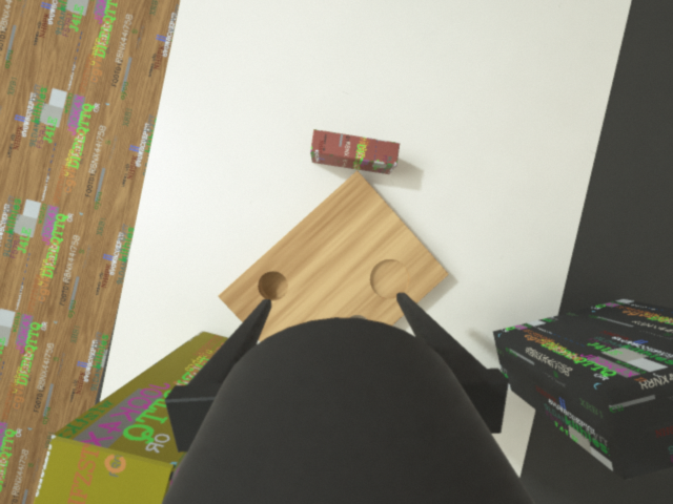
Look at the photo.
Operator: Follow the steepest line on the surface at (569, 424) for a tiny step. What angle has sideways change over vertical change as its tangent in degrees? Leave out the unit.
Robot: 0
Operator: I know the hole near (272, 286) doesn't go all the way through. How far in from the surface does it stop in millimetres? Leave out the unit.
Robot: 12
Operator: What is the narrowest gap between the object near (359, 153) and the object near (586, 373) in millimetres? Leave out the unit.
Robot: 152
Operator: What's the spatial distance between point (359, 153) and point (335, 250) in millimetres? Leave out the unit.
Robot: 70
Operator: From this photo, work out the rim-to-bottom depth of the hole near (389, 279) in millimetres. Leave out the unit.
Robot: 3
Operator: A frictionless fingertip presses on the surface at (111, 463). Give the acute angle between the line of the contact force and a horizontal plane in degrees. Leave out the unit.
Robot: 90
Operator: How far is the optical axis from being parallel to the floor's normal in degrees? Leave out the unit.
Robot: 3
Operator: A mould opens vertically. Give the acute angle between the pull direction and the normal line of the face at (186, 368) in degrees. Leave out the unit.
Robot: 90
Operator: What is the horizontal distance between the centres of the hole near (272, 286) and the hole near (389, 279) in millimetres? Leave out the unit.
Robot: 87
